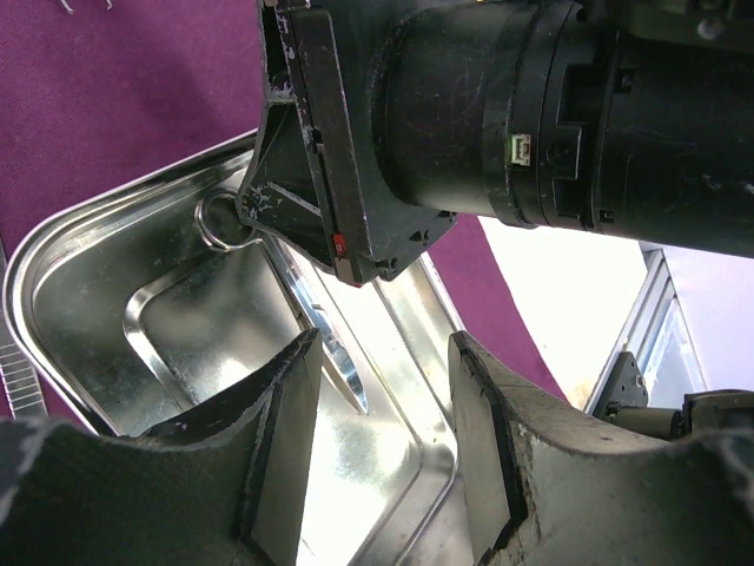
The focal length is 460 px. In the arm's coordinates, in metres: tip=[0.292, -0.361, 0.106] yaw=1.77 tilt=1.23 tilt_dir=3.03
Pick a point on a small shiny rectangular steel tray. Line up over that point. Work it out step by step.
Small shiny rectangular steel tray: at (143, 309)
Spot straight below the gripper: (263, 360)
Gap right in the picture ≈ -0.054 m
Gap up in the picture ≈ 0.018 m
Picture right, in the arm's axes = (cos(yaw), sin(yaw)) = (cos(1.77), sin(1.77)) = (-0.198, 0.980)
Picture up, in the arm's axes = (-sin(yaw), cos(yaw)) = (-0.980, -0.198)
Move = gap right * picture right + gap up * picture up = -0.054 * (-0.198, 0.980) + 0.018 * (-0.980, -0.198) = (-0.007, -0.056) m
New position = tip + move = (0.292, -0.361) + (-0.007, -0.056) = (0.285, -0.417) m
Length of the move = sqrt((-0.007)^2 + (-0.056)^2) = 0.056 m
Lined up before moving (within 0.02 m)? 0.056 >= 0.02, so no
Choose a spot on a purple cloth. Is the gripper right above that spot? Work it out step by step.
Purple cloth: at (116, 93)
Spot straight below the gripper: (263, 360)
Gap right in the picture ≈ -0.077 m
Gap up in the picture ≈ 0.103 m
Picture right, in the arm's axes = (cos(yaw), sin(yaw)) = (cos(1.77), sin(1.77)) = (-0.198, 0.980)
Picture up, in the arm's axes = (-sin(yaw), cos(yaw)) = (-0.980, -0.198)
Move = gap right * picture right + gap up * picture up = -0.077 * (-0.198, 0.980) + 0.103 * (-0.980, -0.198) = (-0.086, -0.096) m
New position = tip + move = (0.292, -0.361) + (-0.086, -0.096) = (0.206, -0.457) m
Length of the move = sqrt((-0.086)^2 + (-0.096)^2) = 0.129 m
Lined up (within 0.02 m)? 0.129 >= 0.02, so no
